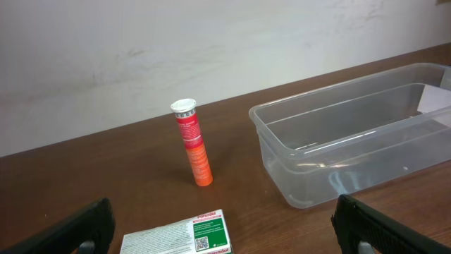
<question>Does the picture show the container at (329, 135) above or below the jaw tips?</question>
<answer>Above</answer>
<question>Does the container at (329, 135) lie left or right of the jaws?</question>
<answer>Right</answer>
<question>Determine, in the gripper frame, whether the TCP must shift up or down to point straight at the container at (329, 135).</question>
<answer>Down</answer>
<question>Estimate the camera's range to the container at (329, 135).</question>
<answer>Approximately 15.4 inches</answer>
